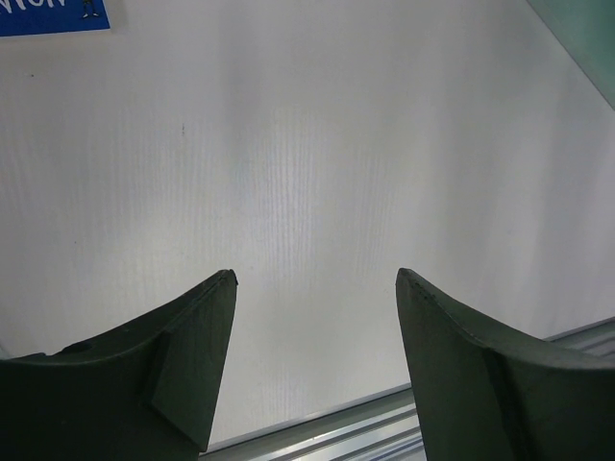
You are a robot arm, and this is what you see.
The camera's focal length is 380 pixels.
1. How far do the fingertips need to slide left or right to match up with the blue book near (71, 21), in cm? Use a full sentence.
The arm's lateral step to align the jaws with the blue book near (71, 21) is 12.9 cm left.
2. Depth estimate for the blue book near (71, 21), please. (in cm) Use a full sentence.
The blue book near (71, 21) sits 19.5 cm from the camera.
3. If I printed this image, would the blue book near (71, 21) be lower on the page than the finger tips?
No.
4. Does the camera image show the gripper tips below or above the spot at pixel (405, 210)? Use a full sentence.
The gripper tips appear below the spot at pixel (405, 210) in the camera image.
